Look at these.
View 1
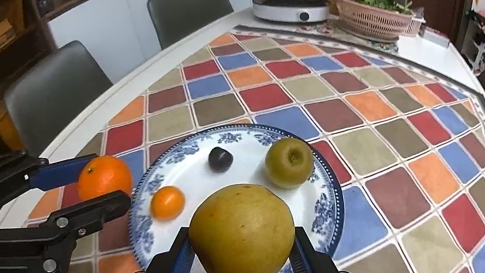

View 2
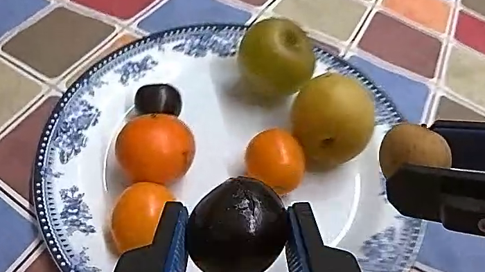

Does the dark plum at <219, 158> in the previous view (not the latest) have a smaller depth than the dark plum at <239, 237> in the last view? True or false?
false
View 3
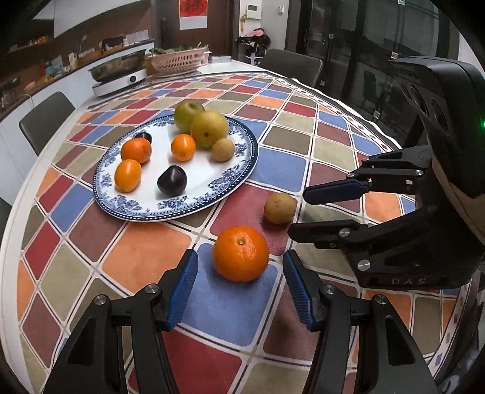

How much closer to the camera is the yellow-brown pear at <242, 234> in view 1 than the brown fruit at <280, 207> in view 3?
2.0 inches
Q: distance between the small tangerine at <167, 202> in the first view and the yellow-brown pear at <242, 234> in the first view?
5.3 inches
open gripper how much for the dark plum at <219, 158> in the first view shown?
1.0 inches
